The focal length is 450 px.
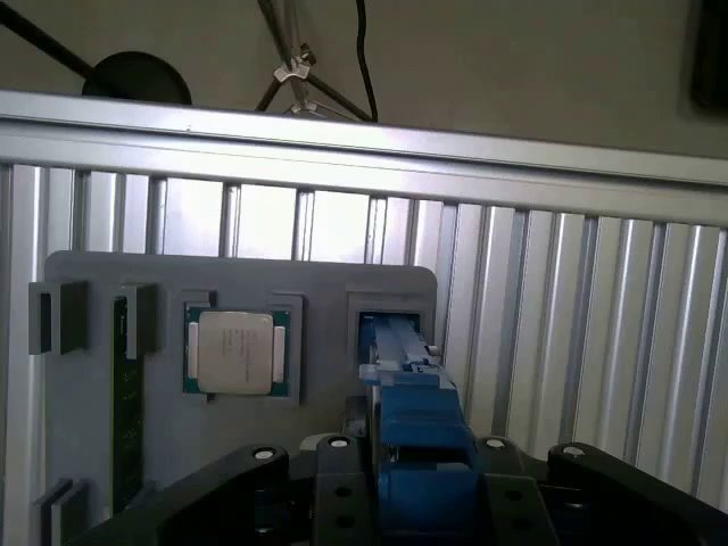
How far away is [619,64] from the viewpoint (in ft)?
3.54

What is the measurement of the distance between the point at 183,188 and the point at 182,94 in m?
0.90

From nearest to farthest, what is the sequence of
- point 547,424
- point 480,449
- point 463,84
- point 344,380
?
point 480,449, point 344,380, point 547,424, point 463,84

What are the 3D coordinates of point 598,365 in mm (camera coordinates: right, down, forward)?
(135, 49, 256)

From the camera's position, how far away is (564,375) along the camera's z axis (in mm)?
255

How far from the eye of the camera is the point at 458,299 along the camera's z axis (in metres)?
0.25

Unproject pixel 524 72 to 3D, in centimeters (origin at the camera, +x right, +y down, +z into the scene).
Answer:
(38.6, -49.5, 106.7)

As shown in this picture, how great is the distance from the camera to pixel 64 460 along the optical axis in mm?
244

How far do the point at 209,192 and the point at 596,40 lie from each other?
1179 millimetres

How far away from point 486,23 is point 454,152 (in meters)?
1.00

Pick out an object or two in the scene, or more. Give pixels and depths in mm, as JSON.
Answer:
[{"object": "small square silver chip", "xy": [236, 354], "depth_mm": 225}, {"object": "green memory stick", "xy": [129, 422], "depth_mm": 231}]

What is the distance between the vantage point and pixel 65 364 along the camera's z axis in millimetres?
240

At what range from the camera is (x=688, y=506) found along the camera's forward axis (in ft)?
0.28

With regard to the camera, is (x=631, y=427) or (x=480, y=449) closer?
(x=480, y=449)

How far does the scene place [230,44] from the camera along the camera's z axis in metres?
1.04

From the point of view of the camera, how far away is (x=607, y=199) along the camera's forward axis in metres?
0.25

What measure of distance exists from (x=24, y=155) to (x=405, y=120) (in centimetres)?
91.8

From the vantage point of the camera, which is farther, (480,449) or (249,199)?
(249,199)
